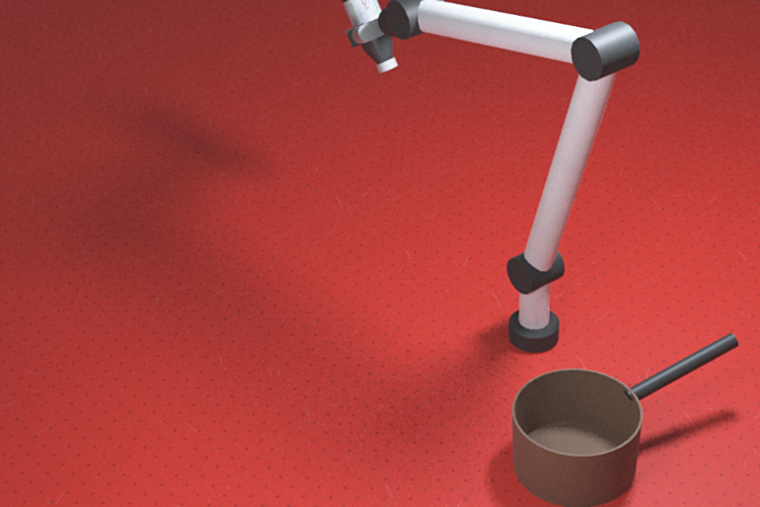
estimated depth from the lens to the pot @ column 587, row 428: 7 feet
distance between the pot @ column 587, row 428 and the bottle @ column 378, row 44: 2 feet
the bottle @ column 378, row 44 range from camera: 7 feet
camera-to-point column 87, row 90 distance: 9 feet
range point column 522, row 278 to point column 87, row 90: 4 feet
